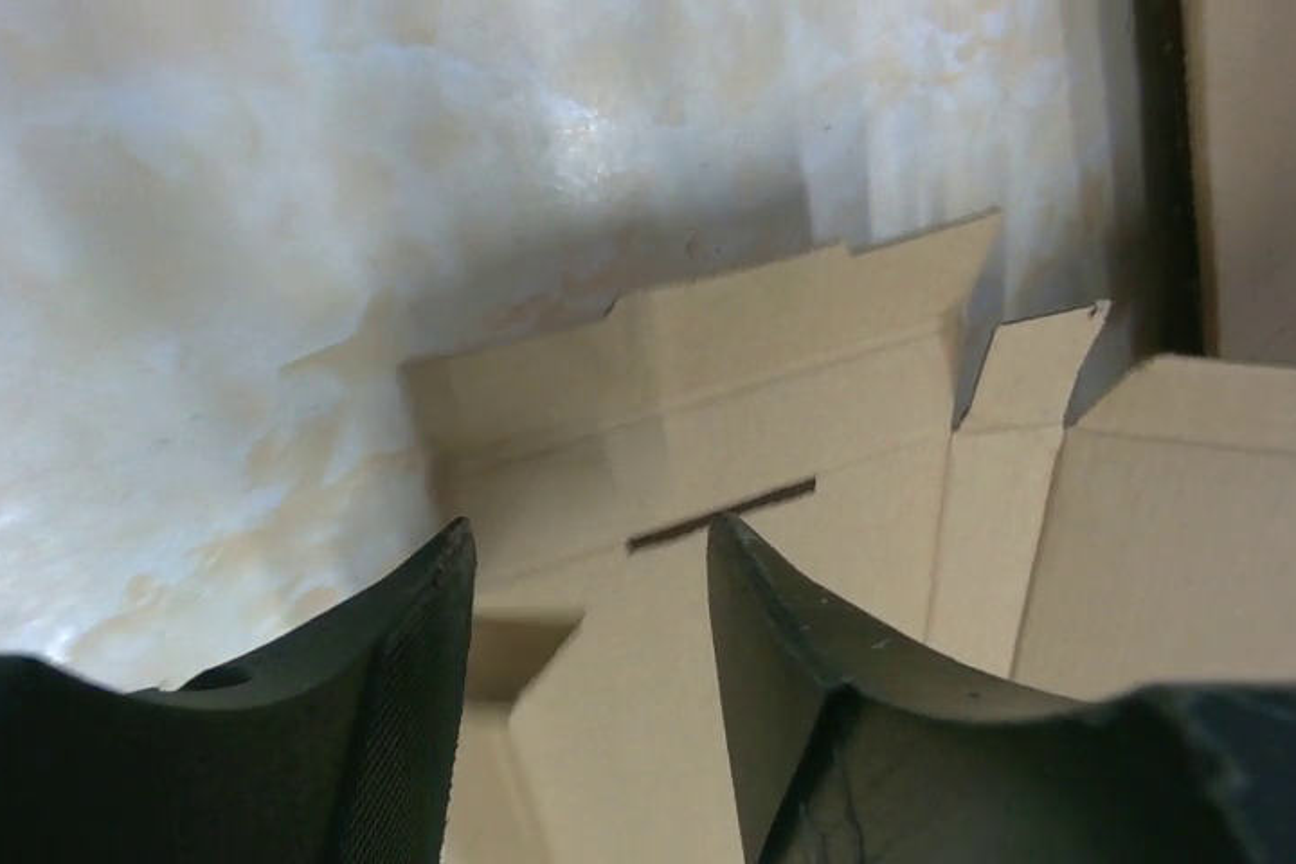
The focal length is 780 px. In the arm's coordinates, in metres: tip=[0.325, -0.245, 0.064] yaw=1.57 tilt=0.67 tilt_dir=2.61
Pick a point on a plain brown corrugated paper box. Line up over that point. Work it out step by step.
Plain brown corrugated paper box: at (1106, 553)
Spot straight below the gripper: (527, 459)
Error right in the image ~ 0.166 m
Error up in the image ~ -0.039 m
Image right, in the arm's axes = (cos(yaw), sin(yaw)) = (cos(1.57), sin(1.57)) = (0.001, 1.000)
Image up, in the arm's axes = (-sin(yaw), cos(yaw)) = (-1.000, 0.001)
Move = error right * image right + error up * image up = 0.166 * (0.001, 1.000) + (-0.039) * (-1.000, 0.001) = (0.039, 0.166) m
New position = tip + move = (0.325, -0.245) + (0.039, 0.166) = (0.364, -0.079) m
Distance to move = sqrt(0.039**2 + 0.166**2) = 0.171 m
Lined up before moving (within 0.02 m)? 0.171 >= 0.02, so no
